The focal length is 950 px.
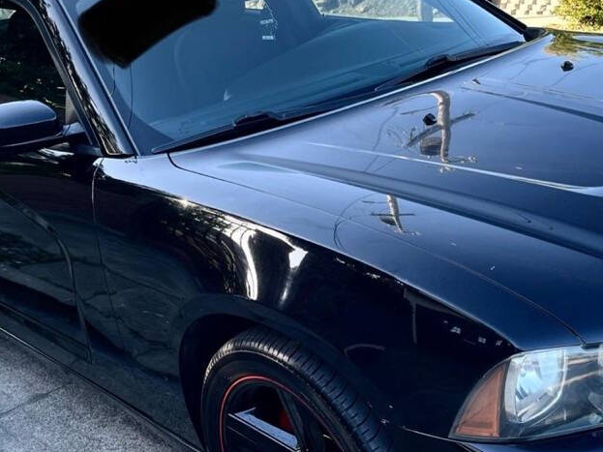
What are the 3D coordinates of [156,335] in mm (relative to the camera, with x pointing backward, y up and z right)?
(-2671, -305, -402)

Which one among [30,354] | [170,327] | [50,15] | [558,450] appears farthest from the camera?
[30,354]

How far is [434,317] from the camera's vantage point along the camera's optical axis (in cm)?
186

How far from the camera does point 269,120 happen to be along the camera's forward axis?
111 inches

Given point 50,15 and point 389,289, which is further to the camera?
point 50,15

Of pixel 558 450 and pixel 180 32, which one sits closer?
pixel 558 450

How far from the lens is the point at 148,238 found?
8.47 ft

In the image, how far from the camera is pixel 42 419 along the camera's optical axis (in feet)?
12.6

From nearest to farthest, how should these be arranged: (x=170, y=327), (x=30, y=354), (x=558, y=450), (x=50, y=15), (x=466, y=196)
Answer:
(x=558, y=450) → (x=466, y=196) → (x=170, y=327) → (x=50, y=15) → (x=30, y=354)

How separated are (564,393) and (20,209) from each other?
202 cm

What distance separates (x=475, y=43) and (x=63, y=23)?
141 centimetres

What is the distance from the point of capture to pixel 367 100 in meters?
2.90

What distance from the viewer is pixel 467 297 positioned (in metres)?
1.84

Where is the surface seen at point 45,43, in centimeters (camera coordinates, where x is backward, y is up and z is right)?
(-308, 58, -81)

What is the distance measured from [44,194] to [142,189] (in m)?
0.55

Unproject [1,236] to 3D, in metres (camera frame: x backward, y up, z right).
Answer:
(-3.38, -0.04, -1.04)

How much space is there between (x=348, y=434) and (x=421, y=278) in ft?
1.29

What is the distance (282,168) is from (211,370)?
21.7 inches

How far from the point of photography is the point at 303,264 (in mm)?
2120

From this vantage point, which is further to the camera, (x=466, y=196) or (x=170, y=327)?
(x=170, y=327)

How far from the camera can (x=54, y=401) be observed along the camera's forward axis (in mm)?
3980

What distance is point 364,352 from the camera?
77.9 inches

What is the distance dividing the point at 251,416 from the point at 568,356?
0.94m
